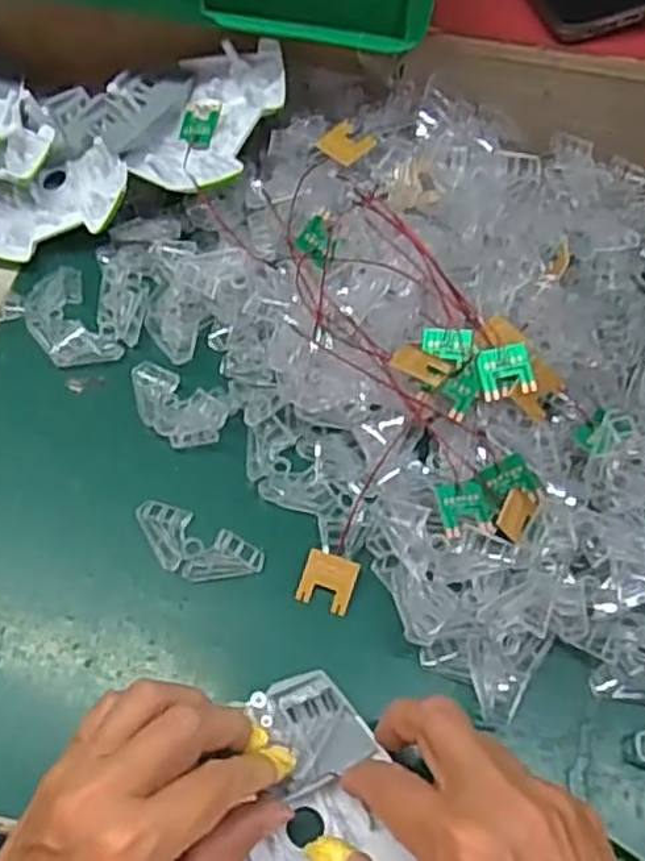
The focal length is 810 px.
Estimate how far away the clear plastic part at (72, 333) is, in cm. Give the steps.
Edges: (56, 268), (113, 362)
Actual size: about 6.2 cm
Size in the image = sqrt((113 - 56)^2 + (362 - 268)^2) = 110 px
Depth = focal length * actual size / size in the image = 810 * 6.2 / 110 = 45.7 cm
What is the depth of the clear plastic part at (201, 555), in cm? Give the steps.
Edges: (134, 511), (261, 571)
Actual size: about 6.8 cm
Size in the image = sqrt((261 - 134)^2 + (571 - 511)^2) = 140 px
Depth = focal length * actual size / size in the image = 810 * 6.8 / 140 = 39.3 cm
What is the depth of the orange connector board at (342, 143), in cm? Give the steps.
Edges: (326, 131), (365, 155)
Actual size: about 2.6 cm
Size in the image = sqrt((365 - 326)^2 + (155 - 131)^2) = 46 px
Depth = focal length * actual size / size in the image = 810 * 2.6 / 46 = 45.8 cm
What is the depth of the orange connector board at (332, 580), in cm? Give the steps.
Edges: (350, 560), (332, 614)
Actual size: about 2.7 cm
Size in the image = sqrt((350 - 332)^2 + (614 - 560)^2) = 57 px
Depth = focal length * actual size / size in the image = 810 * 2.7 / 57 = 38.4 cm
